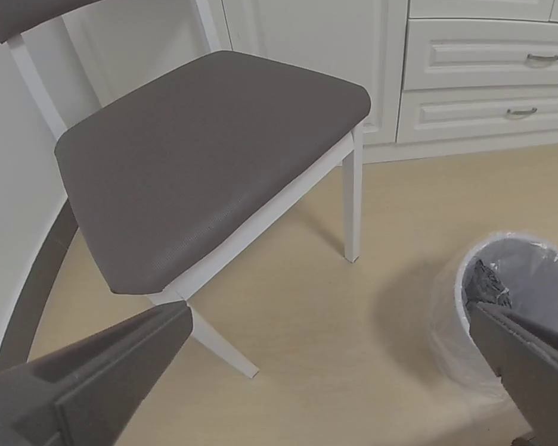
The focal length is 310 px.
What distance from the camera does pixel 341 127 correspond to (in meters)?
0.36

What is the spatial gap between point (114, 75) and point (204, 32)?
29.8cm

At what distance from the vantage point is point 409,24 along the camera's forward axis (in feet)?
1.77

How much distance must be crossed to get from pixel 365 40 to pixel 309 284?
0.57 meters

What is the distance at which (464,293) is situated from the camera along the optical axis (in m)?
0.42

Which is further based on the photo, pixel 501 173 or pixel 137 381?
pixel 501 173

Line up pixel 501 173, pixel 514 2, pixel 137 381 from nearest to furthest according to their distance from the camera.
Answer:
1. pixel 137 381
2. pixel 514 2
3. pixel 501 173

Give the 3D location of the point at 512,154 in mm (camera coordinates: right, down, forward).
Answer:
(764, -197, 818)

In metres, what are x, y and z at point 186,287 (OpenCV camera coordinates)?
(-0.098, 0.069, 0.331)

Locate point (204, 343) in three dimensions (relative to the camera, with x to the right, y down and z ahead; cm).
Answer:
(-10.5, 16.8, 42.8)

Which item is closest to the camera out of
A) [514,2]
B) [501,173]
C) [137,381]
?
[137,381]

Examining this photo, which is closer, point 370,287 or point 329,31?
point 329,31

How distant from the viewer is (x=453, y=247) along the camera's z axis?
685 millimetres

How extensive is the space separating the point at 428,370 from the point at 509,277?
23.7cm

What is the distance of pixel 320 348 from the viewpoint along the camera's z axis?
2.026ft

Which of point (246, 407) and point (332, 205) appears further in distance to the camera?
point (332, 205)

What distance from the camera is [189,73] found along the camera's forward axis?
0.50 m

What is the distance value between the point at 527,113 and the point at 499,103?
12.7 centimetres

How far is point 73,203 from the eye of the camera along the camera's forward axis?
0.34 metres

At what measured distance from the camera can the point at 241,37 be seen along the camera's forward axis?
0.60 metres

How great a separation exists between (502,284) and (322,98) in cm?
40.7

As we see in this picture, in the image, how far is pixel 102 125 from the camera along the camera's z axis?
1.410ft

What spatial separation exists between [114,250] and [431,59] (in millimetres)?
727
